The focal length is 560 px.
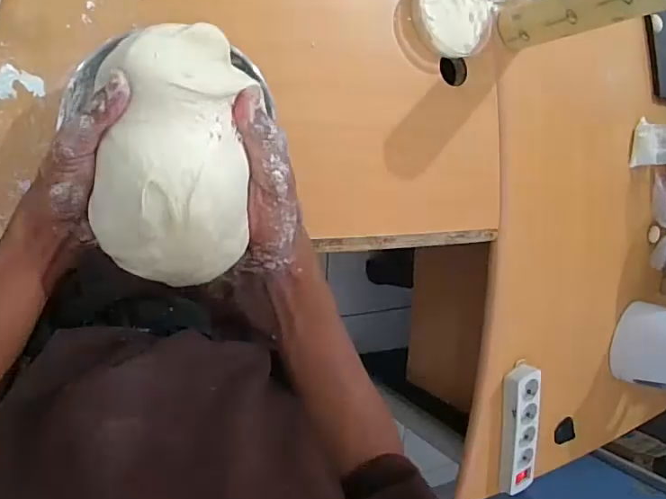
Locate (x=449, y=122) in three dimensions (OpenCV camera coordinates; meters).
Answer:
(0.170, -0.169, 0.758)

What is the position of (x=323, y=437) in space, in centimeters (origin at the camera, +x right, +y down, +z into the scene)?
(0.0, 13.9, 39.9)

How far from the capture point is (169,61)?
291mm

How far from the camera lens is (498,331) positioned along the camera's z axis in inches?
33.34

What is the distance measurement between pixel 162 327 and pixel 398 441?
207mm

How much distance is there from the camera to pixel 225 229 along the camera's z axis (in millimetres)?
333

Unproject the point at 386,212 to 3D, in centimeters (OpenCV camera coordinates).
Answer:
(7.0, -4.6, 73.0)

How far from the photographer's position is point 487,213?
79.7 cm

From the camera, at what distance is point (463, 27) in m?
0.725

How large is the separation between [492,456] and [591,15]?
26.87 inches

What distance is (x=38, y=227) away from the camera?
1.106 feet

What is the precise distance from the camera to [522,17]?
733 millimetres

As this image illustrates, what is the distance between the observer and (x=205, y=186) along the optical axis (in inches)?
12.17

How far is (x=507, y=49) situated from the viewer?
77.4 centimetres
